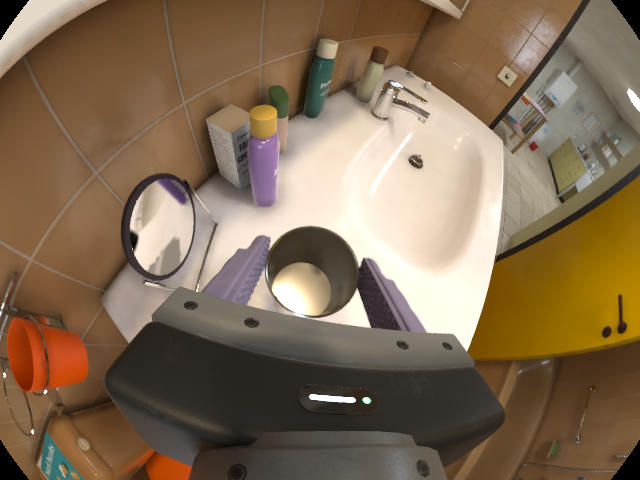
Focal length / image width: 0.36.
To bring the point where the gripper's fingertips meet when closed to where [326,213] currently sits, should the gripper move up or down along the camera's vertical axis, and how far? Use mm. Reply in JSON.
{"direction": "up", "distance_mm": 63}

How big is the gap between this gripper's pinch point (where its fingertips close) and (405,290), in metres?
0.25

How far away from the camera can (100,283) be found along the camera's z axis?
0.26 meters

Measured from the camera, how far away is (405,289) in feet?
1.21

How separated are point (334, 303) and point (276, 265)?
0.07 metres

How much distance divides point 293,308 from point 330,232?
4.45 inches

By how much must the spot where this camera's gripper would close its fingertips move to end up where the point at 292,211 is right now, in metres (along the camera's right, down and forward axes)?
(-0.043, -0.066, 0.203)

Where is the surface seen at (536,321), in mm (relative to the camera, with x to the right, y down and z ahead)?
(1148, 432, 757)

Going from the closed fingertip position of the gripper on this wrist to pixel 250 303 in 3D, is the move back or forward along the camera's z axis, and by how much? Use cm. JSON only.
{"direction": "forward", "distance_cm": 13.1}

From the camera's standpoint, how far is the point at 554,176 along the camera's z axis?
9.050 ft

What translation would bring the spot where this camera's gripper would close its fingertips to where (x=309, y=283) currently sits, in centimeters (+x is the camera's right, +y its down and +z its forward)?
(-0.8, 3.5, 8.4)

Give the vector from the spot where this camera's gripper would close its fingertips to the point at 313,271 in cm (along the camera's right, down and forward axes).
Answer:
(-0.3, 2.2, 9.1)

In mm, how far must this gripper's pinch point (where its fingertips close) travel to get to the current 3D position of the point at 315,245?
41

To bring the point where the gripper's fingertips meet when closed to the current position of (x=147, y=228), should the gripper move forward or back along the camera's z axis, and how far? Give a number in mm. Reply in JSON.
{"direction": "forward", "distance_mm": 22}

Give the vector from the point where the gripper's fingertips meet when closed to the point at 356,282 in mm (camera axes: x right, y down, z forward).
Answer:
(34, 17, -6)

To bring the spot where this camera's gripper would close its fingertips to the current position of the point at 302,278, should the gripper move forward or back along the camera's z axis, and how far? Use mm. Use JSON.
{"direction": "forward", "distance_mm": 85}

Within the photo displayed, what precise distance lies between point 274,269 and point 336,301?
7.1cm

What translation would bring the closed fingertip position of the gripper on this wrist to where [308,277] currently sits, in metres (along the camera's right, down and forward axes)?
(-0.009, 0.028, 0.087)

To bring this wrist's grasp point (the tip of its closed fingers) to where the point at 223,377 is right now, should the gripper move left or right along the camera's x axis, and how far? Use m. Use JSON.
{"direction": "left", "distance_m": 0.017}

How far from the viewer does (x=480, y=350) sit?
3.414 feet
